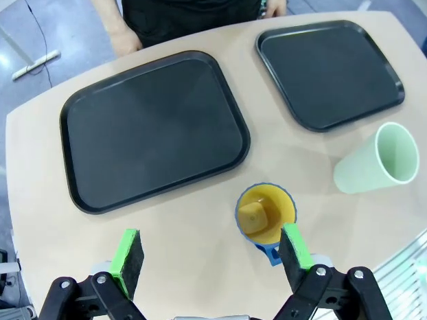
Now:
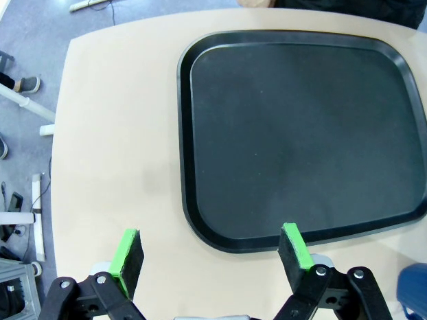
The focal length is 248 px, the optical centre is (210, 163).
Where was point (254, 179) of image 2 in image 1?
[105, 169]
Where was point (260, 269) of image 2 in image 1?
[119, 222]
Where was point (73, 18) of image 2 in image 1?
[16, 86]
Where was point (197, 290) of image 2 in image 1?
[88, 244]
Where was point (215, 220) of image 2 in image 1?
[88, 197]
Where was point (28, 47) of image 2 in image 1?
out of view
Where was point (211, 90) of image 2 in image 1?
[78, 126]
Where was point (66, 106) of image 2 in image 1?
[10, 156]
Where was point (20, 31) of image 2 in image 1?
out of view
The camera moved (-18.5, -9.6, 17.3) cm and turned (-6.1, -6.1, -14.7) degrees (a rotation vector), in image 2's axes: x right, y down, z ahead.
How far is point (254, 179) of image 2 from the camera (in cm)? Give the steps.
In image 1: (105, 169)
Lens distortion: too large to triangulate
Depth by eye ≈ 26.7 cm
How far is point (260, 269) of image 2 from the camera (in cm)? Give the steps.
In image 1: (119, 222)
Lens distortion: too large to triangulate
Depth by eye ≈ 25.4 cm
